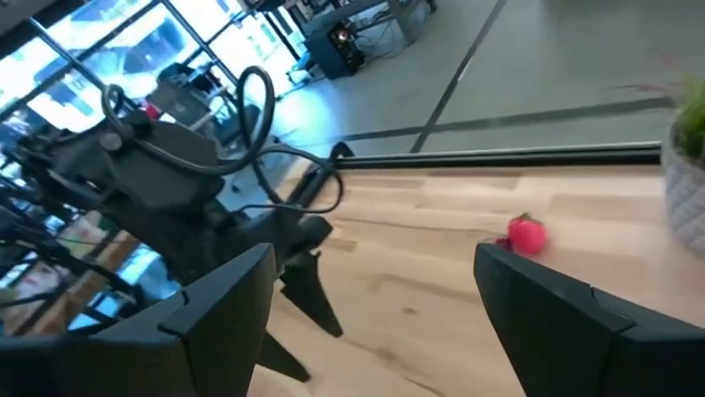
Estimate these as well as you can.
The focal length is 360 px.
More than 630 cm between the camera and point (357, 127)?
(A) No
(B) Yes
(A) No
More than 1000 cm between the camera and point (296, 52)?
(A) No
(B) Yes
(A) No
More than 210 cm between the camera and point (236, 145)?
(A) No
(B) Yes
(B) Yes
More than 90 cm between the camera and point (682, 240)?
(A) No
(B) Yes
(A) No
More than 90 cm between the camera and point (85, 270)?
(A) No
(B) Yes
(B) Yes
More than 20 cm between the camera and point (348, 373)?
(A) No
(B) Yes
(B) Yes
